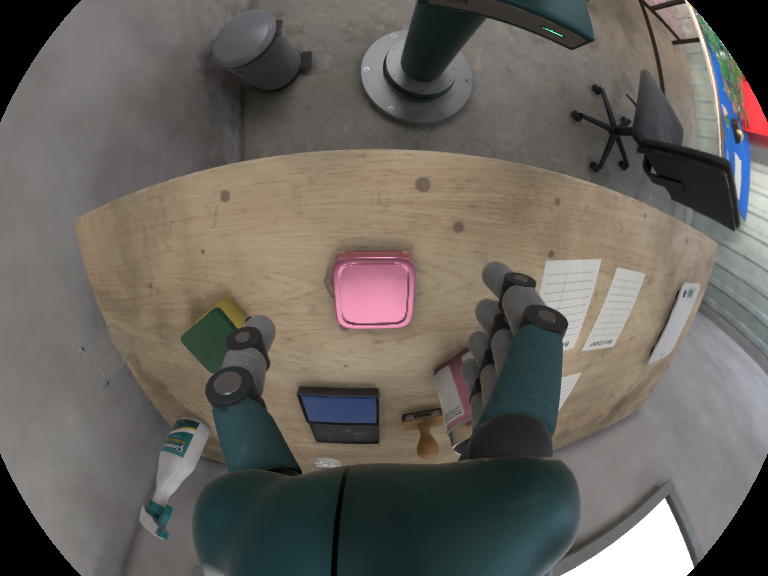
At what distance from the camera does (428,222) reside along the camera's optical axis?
22.4 centimetres

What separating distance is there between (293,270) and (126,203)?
259 millimetres

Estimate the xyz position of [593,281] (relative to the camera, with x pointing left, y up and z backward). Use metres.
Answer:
(-0.283, 0.009, -0.258)

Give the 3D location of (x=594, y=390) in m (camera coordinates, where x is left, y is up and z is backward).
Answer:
(-0.454, -0.221, -0.378)

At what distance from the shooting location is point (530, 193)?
0.693 ft

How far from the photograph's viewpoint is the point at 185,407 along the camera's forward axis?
35.1cm

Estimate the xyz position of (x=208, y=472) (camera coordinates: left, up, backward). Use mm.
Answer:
(465, -489, -424)

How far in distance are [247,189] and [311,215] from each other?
7.0 centimetres

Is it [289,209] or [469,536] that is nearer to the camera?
[469,536]

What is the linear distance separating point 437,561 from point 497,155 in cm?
126.8

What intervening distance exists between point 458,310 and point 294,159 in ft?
0.735

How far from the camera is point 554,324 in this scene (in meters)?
0.070

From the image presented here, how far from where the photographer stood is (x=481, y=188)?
8.27 inches

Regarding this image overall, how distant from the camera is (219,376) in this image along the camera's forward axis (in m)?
0.086

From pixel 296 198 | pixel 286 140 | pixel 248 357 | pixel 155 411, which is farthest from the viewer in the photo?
pixel 286 140

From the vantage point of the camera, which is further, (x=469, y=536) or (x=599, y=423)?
(x=599, y=423)

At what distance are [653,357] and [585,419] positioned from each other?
0.238 meters

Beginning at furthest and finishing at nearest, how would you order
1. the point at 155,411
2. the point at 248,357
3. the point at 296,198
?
the point at 155,411 > the point at 296,198 > the point at 248,357

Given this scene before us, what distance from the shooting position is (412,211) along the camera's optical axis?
21.9 cm

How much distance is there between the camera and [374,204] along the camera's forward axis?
215 mm

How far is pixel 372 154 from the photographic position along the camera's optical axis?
195mm

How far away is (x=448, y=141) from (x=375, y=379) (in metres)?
1.038

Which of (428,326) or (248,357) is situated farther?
(428,326)
